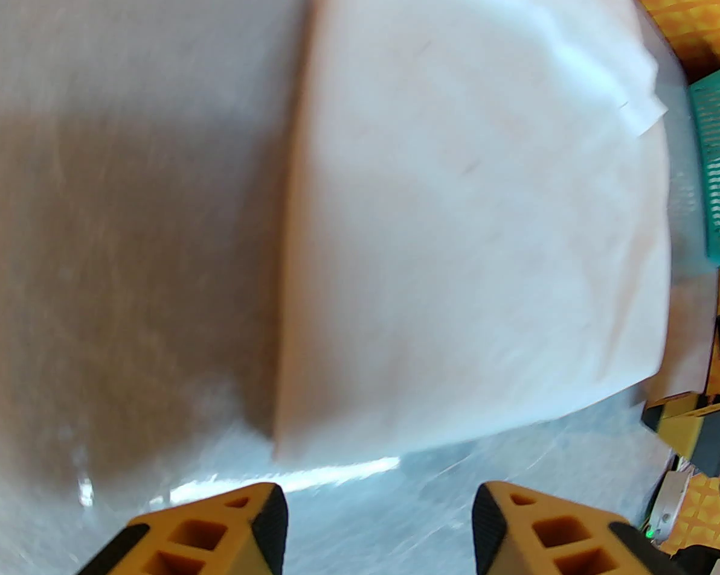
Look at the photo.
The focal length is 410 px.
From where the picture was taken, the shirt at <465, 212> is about 0.146 m away.
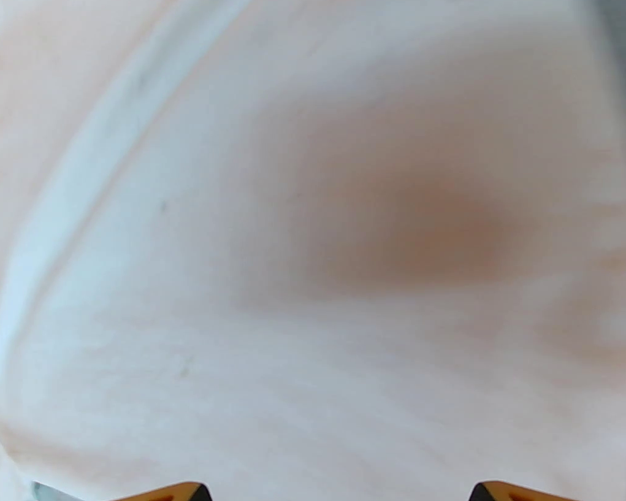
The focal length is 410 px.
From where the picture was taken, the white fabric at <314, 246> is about 0.150 m away.
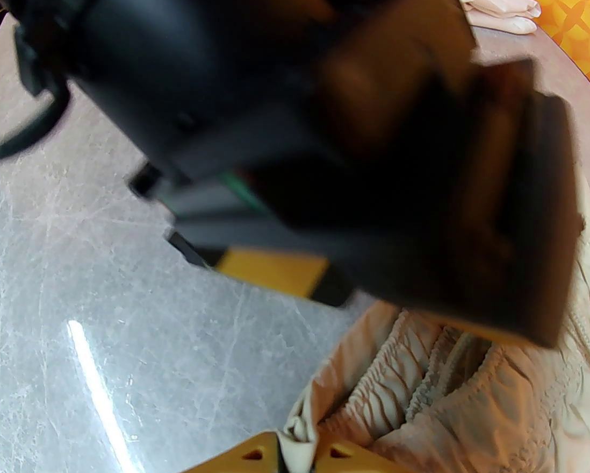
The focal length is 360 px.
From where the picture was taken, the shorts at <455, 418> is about 0.133 m away.
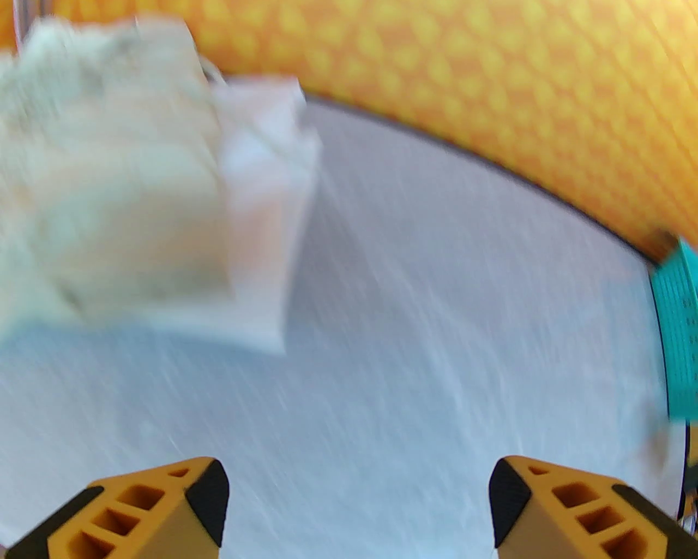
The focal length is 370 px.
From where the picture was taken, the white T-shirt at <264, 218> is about 0.271 m away.
